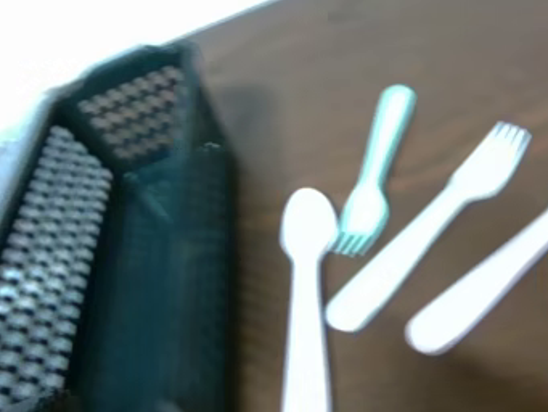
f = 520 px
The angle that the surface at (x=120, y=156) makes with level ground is 84 degrees.
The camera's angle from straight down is 49 degrees.
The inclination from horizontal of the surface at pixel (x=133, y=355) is 1 degree.
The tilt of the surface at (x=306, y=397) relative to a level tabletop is 1 degree.
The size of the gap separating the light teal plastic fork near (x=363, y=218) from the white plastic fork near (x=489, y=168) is 13 mm.
